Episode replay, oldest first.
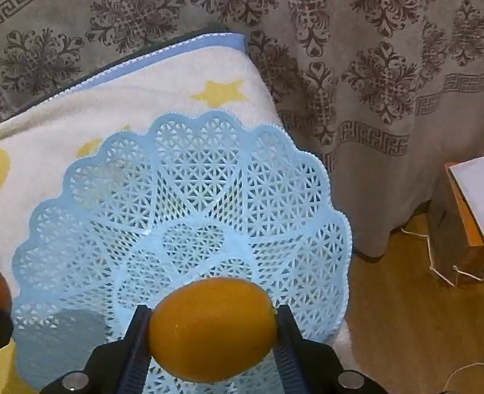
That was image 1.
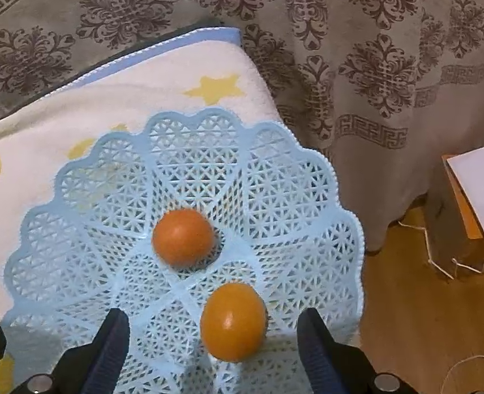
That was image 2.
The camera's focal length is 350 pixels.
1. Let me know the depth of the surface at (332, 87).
0.447 m
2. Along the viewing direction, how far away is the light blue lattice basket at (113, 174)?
0.240 m
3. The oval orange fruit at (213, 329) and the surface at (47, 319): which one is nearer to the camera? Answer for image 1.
the oval orange fruit at (213, 329)
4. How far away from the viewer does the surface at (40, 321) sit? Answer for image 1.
0.189 m
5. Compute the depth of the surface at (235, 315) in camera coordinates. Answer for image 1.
0.099 m
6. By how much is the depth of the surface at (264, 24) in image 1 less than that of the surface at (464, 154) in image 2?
0.267 m
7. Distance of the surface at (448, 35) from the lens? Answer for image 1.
0.476 m
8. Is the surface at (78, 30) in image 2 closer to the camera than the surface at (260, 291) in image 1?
no
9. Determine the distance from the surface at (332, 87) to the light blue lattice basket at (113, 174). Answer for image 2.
0.327 m
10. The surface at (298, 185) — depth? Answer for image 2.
0.201 m
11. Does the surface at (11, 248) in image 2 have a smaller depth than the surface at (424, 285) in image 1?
yes
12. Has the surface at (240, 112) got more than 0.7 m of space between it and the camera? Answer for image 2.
no
